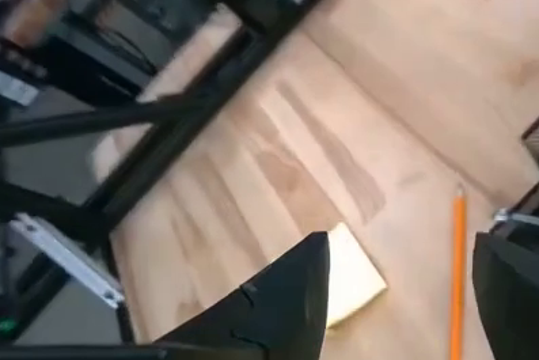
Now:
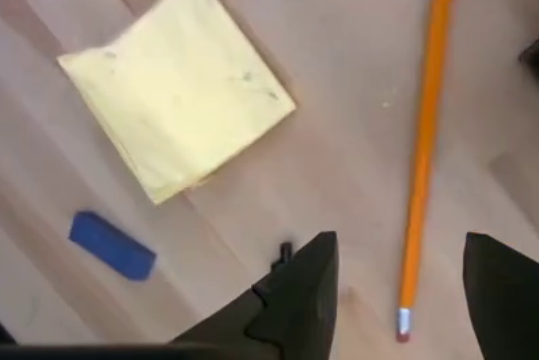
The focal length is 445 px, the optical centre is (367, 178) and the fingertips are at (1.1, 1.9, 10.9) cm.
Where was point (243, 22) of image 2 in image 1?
[363, 244]
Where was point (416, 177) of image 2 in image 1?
[454, 326]
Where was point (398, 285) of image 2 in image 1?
out of view
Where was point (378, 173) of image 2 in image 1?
[431, 328]
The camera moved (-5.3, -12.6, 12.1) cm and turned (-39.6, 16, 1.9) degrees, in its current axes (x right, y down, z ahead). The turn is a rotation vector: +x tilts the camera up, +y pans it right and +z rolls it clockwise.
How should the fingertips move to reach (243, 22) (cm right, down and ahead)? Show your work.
Match in image 1: (363, 244)
Lens distortion: small
Without the rotation = (363, 244) rotated by (39.6, -16, -1.9) degrees = (215, -96)
Disparity in y = -96 − 22 = -118 px
Pixels from centre = -96 − 178 = -274 px
Depth = (focal length × move down − pixels from centre × move ahead) ÷ disparity = (445 × (-12.6) − (-274) × 12.1) ÷ (-118) = (-5607 − (-3315.4)) ÷ (-118) = -2291.6 ÷ (-118) = 19.4 cm
Right of the camera = (x − centre x) × depth ÷ focal length = (243 − 367) × 19.4 ÷ 445 = -5.4 cm
Down from the camera = (y − centre y) × depth ÷ focal length = (22 − 178) × 19.4 ÷ 445 = -6.8 cm
Offset = (right, down, depth) − fingertips = (-5.4, -6.8, 19.4) − (1.1, 1.9, 10.9) = (-6.5, -8.7, 8.5) cm
Between the fingers? no
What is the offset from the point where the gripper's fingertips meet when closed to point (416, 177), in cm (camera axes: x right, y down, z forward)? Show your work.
Match in image 1: (454, 326)
Lens distortion: small
Without the rotation = (454, 326) rotated by (39.6, -16, -1.9) degrees = (323, 2)
Disparity in y = 2 − 177 = -175 px
Pixels from centre = 2 − 178 = -176 px
Depth = (focal length × move down − pixels from centre × move ahead) ÷ disparity = (445 × (-12.6) − (-176) × 12.1) ÷ (-175) = (-5607 − (-2129.6)) ÷ (-175) = -3477.4 ÷ (-175) = 19.9 cm
Right of the camera = (x − centre x) × depth ÷ focal length = (416 − 367) × 19.9 ÷ 445 = 2.2 cm
Down from the camera = (y − centre y) × depth ÷ focal length = (177 − 178) × 19.9 ÷ 445 = 0.0 cm
Offset = (right, down, depth) − fingertips = (2.2, 0.0, 19.9) − (1.1, 1.9, 10.9) = (1.1, -1.9, 9.0) cm
Between the fingers? no
